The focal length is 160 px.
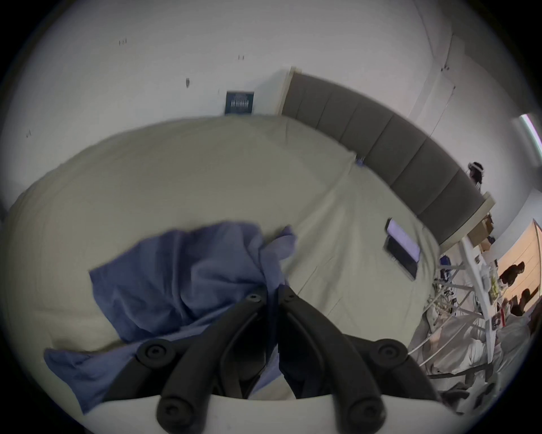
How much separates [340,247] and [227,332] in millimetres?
261

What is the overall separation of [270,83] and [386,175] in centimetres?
84.4

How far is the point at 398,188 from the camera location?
486 mm

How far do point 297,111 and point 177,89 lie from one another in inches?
25.16

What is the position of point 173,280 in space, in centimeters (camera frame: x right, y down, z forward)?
(-11.3, 7.3, 15.5)

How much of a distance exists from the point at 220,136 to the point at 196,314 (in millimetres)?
443

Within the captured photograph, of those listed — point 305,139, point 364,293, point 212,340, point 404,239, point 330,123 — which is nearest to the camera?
point 212,340

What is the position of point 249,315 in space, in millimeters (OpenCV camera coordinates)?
(-11, 50, 73)

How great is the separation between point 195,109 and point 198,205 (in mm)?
740

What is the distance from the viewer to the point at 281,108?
0.83m

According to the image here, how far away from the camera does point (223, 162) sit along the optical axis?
1.121 ft

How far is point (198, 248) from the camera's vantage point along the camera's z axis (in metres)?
0.19

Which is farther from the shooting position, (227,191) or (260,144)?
(260,144)

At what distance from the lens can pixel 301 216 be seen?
296 millimetres

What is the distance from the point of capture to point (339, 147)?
0.56 m

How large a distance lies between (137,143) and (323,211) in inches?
21.64

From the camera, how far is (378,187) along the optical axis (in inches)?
16.97

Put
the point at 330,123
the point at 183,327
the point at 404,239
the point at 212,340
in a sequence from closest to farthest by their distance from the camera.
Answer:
the point at 212,340 < the point at 183,327 < the point at 404,239 < the point at 330,123

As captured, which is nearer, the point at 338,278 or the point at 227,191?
the point at 338,278

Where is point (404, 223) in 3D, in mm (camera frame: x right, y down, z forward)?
(394, 18, 371)

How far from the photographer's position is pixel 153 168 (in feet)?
0.94

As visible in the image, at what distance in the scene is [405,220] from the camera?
38.0 centimetres

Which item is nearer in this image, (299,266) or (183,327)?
(183,327)
